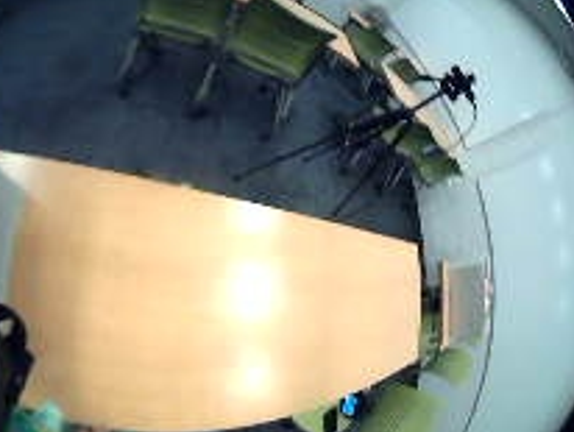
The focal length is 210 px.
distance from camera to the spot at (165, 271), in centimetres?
29.9 centimetres
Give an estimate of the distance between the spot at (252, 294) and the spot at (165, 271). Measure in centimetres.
16.6 centimetres
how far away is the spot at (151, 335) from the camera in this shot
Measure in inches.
10.0 inches
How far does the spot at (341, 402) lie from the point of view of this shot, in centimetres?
77.7 centimetres
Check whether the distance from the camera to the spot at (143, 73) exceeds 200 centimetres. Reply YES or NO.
NO
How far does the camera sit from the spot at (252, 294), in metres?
0.377 metres
